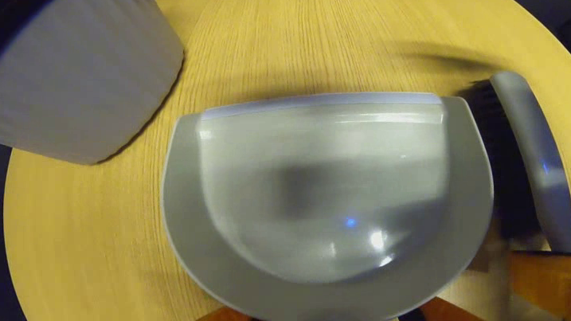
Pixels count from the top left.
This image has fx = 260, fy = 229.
> Say the depth of the surface at (344, 138). Give it in mm. Tell me briefly.
Depth: 149 mm.
> From the camera, how far is the surface at (405, 216)? Give it in mm. Tell me briefly.
133 mm or so.
> What's the length of the vector from the surface at (424, 118) to the surface at (274, 274)? Give it in mm. Tell me briefly.
My estimate is 143 mm.
